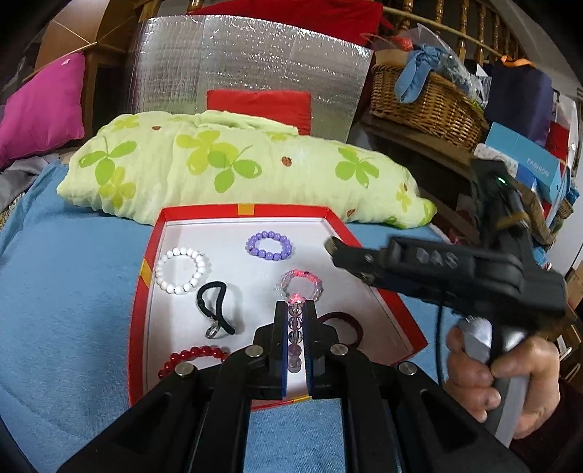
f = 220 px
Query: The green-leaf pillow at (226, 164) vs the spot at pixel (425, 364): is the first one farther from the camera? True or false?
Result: true
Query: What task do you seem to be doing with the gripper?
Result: You seem to be picking up a beaded bracelet from among the bands in the tray.
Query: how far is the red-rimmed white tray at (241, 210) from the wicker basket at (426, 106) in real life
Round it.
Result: ~66 centimeters
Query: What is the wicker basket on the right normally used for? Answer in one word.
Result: Storage
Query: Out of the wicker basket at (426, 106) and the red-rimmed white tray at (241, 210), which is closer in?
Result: the red-rimmed white tray
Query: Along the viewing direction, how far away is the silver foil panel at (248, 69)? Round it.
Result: ~65 centimeters
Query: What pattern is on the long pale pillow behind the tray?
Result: Green leaves and flowers
